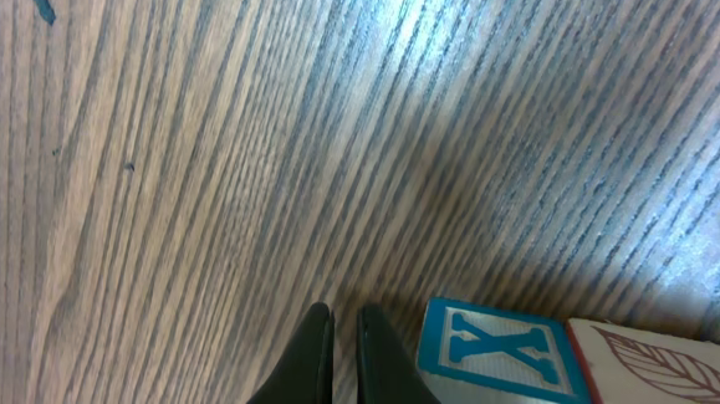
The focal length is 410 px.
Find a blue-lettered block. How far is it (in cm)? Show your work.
Position in the image: (495, 356)
Opposite edges: (418, 351), (571, 351)
Size in the image = 571 - 418 = 153 px
Real size ≈ 3.1 cm
Distance = focal length · real size / size in the image = 410 · 3.1 / 153 = 8.3 cm
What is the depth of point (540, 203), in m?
0.088
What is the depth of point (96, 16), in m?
0.115
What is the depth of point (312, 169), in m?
0.103
